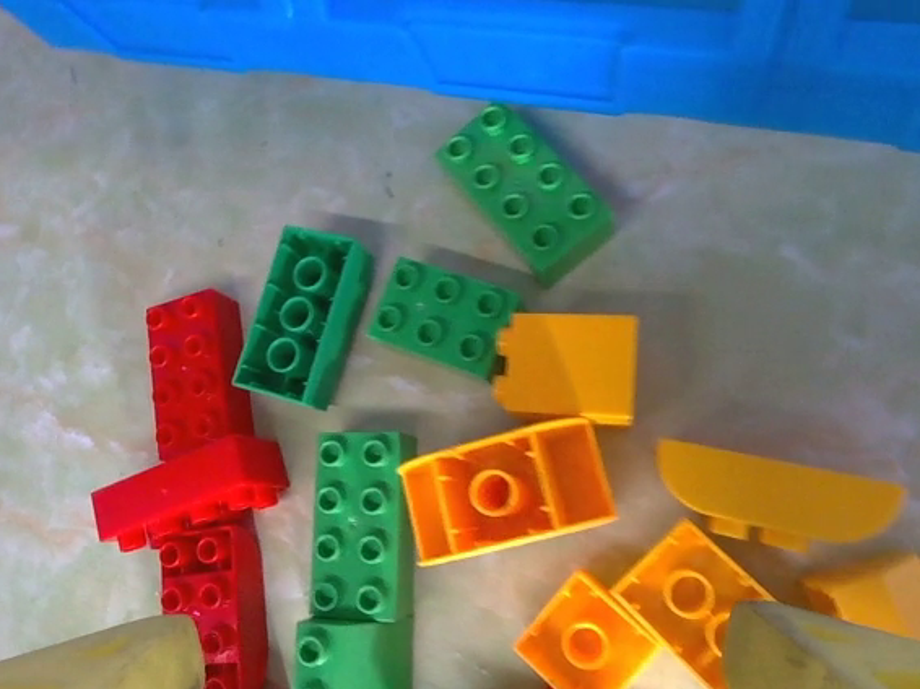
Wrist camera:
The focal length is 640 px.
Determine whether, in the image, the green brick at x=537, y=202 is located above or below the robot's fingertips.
Above
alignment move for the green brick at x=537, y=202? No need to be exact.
Right 3 centimetres, then up 4 centimetres
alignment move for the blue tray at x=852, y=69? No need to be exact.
Right 10 centimetres, then up 8 centimetres
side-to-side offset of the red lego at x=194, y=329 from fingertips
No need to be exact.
Left 10 centimetres
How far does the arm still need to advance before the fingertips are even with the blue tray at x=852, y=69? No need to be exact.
Around 12 centimetres
